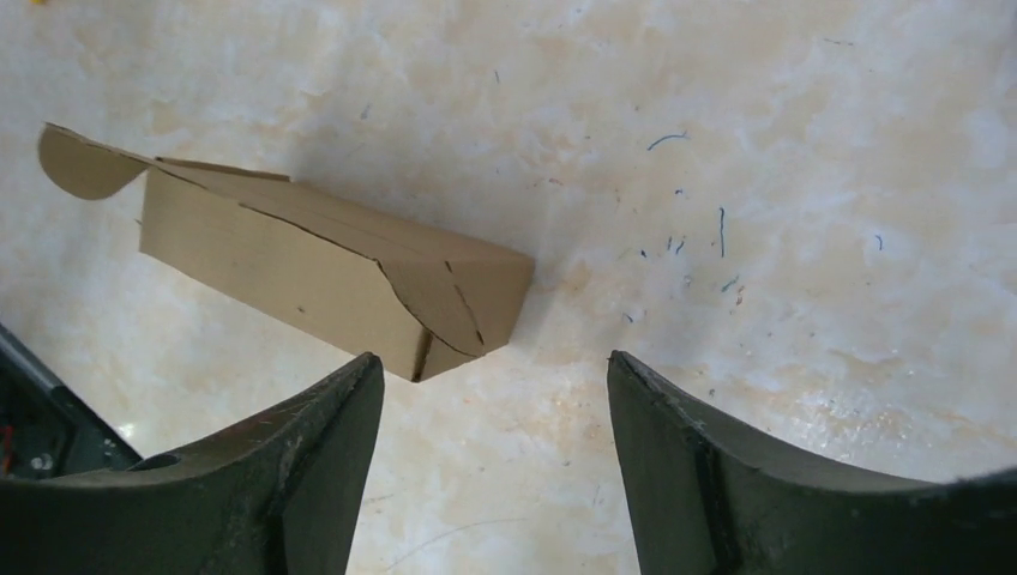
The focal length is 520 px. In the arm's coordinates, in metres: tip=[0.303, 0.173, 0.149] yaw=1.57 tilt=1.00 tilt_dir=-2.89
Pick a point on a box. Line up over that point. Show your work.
Box: pixel (397, 288)
Spot straight below the gripper: (589, 349)
Offset right in the image ~ -0.032 m
Offset up in the image ~ 0.022 m
Image right, in the arm's axes = (cos(yaw), sin(yaw)) = (cos(1.57), sin(1.57)) = (0.001, 1.000)
Image up, in the arm's axes = (-sin(yaw), cos(yaw)) = (-1.000, 0.001)
Move = offset right * image right + offset up * image up = -0.032 * (0.001, 1.000) + 0.022 * (-1.000, 0.001) = (-0.022, -0.032) m
Target = tip + move = (0.303, 0.173) + (-0.022, -0.032) = (0.281, 0.141) m
Distance to move = sqrt((-0.022)**2 + (-0.032)**2) = 0.039 m
Lined up before the move (within 0.02 m)? 0.039 >= 0.02, so no
